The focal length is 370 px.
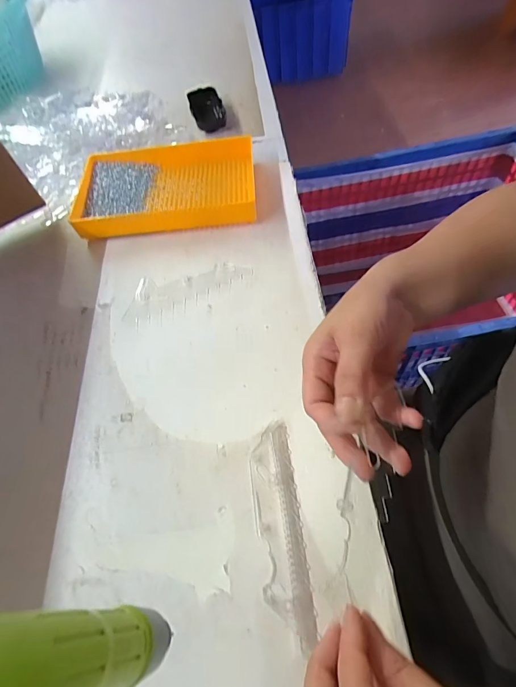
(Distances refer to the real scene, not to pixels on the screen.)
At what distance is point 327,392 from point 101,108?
64.7 centimetres

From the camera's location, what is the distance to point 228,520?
315 mm

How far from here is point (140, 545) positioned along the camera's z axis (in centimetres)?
30.9

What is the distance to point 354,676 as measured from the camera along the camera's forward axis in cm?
18.5

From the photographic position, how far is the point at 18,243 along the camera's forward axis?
0.510 metres

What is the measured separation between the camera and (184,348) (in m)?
0.408

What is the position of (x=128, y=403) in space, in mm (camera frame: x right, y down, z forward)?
(-132, 61, 380)

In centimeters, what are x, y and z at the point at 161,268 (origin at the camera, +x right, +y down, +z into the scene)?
(-12.2, -9.5, 47.1)

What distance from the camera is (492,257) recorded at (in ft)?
1.048

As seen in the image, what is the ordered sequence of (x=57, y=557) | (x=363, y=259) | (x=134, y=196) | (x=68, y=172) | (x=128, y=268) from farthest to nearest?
(x=363, y=259) → (x=68, y=172) → (x=134, y=196) → (x=128, y=268) → (x=57, y=557)

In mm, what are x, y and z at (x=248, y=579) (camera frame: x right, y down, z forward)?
(-7, 184, 291)

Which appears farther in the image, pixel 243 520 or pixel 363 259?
pixel 363 259

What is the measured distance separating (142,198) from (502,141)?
40.54 inches

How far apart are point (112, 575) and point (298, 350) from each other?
0.842 feet

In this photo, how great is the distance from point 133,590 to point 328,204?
1.087 meters

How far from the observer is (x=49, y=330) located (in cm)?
43.2

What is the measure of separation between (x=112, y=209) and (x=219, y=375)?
29.2cm

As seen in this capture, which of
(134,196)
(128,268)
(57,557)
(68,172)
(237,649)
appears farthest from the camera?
(68,172)

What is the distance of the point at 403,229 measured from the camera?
1258mm

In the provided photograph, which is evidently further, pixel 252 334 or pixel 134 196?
pixel 134 196

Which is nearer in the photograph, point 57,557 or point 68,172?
point 57,557

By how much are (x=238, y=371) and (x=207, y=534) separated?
152mm

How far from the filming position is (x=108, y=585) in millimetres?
297
